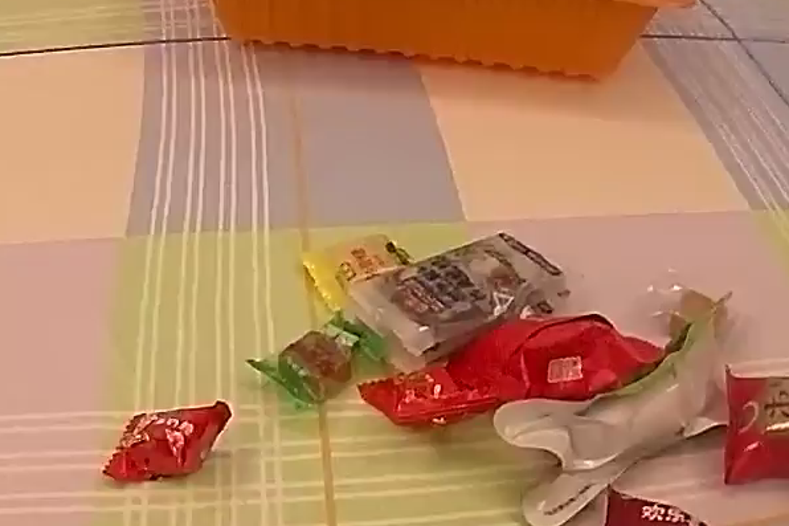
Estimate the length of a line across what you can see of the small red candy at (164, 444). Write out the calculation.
Physical span ~ 3.8 cm
Edges: (110, 453), (219, 436)
Span in pixels = sqrt((219 - 110)**2 + (453 - 436)**2) = 110 px
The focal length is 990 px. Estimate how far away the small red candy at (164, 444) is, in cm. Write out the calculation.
Distance = focal length * physical span / span in pixels = 990 * 3.8 / 110 = 34.2 cm
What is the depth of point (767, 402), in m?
0.324
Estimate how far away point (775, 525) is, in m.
0.316
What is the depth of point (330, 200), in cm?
43.6
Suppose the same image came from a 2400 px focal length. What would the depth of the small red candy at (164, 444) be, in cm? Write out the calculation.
Distance = focal length * physical span / span in pixels = 2400 * 3.8 / 110 = 82.9 cm
